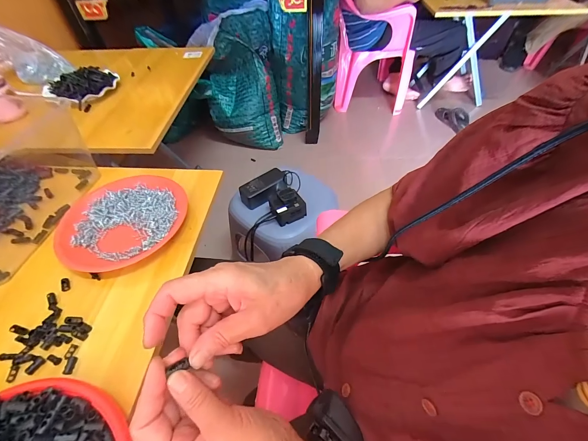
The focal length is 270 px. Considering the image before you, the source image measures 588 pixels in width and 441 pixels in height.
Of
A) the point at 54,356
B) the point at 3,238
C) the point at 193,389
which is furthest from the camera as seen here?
the point at 3,238

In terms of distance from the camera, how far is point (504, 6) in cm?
115.2

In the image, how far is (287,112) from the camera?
4.795ft

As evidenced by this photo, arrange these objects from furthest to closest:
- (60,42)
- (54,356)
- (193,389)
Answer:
1. (60,42)
2. (54,356)
3. (193,389)

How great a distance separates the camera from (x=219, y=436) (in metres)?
0.185

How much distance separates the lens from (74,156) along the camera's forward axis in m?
0.575

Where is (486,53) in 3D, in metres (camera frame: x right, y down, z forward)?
(1.360, -1.183, 1.941)

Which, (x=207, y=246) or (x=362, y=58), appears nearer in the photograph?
(x=207, y=246)

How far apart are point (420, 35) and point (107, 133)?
1572 millimetres

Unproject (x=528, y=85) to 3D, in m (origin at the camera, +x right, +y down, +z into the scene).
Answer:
(1.720, -0.989, 2.018)

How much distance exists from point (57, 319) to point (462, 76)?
2.069m

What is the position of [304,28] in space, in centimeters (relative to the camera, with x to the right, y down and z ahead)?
(4.3, -81.1, 116.1)

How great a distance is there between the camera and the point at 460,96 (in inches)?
67.63

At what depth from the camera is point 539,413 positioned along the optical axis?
173 mm

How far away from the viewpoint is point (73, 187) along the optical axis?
51.8 cm

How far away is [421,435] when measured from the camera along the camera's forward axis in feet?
0.723

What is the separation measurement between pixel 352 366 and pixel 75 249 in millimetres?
422

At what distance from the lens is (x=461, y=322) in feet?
0.688

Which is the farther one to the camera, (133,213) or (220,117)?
(220,117)

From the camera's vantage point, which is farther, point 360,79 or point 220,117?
point 360,79

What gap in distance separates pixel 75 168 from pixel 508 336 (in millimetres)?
718

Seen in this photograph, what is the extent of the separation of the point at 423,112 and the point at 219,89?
118.3 centimetres

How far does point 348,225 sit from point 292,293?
124 millimetres
